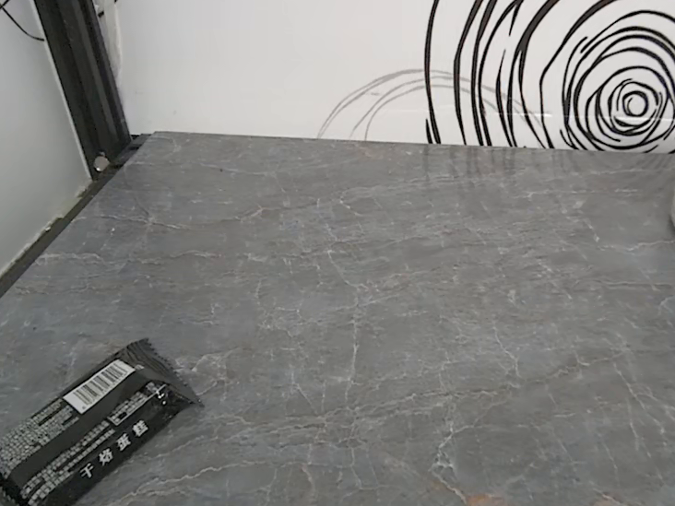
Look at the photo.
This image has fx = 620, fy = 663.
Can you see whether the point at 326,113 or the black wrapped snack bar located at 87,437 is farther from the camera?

Probably the point at 326,113.

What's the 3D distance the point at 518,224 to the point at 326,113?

roughly 0.210 meters

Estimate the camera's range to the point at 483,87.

The camera is 0.485 meters from the point at 483,87.

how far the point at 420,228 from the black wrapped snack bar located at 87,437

Best guess: 0.212 meters.

